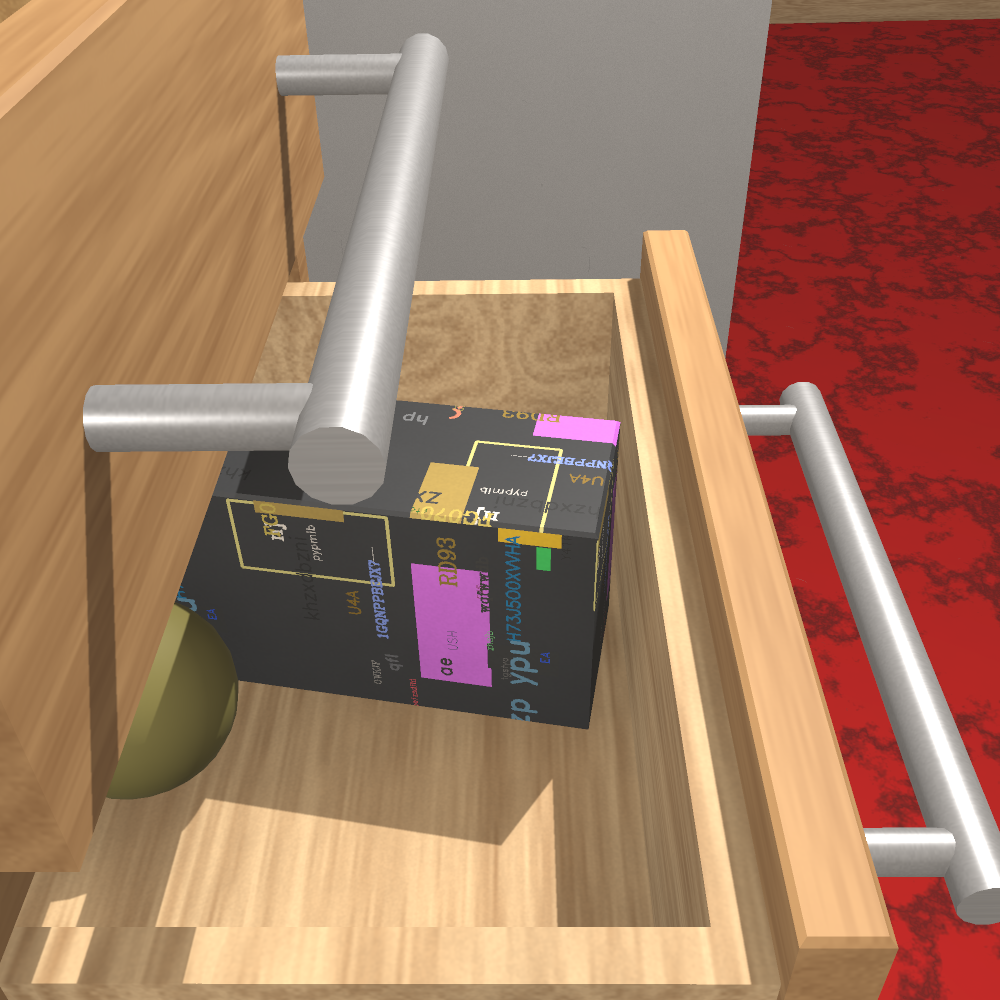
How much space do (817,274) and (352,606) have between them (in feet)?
6.92

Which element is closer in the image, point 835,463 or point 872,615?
point 872,615

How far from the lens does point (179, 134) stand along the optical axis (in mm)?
161

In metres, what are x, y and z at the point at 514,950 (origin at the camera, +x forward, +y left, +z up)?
(0.145, -0.002, -0.061)

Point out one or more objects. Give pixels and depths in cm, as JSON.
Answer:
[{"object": "box", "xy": [424, 567], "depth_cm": 22.6}]

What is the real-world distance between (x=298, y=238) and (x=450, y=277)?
0.51 m

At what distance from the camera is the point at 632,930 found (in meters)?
0.15

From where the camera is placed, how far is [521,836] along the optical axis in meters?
0.23

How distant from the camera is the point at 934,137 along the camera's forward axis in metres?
2.76

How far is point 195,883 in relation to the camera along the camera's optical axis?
0.22m

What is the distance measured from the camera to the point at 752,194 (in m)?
2.50

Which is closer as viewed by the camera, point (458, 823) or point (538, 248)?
point (458, 823)

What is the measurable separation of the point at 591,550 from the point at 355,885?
8.3 centimetres

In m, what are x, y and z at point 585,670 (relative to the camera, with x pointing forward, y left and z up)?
(0.236, -0.019, -0.037)

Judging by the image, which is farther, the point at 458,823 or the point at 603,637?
the point at 603,637

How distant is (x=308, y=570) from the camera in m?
0.23

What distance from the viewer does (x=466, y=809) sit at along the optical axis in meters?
0.23

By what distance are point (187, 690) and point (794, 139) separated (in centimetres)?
284.1
